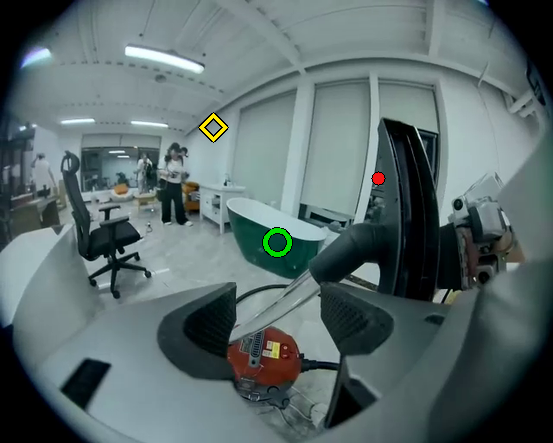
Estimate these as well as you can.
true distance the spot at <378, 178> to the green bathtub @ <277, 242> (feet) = 4.5
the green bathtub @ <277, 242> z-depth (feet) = 3.9
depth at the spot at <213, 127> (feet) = 9.1
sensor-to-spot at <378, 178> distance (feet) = 4.2
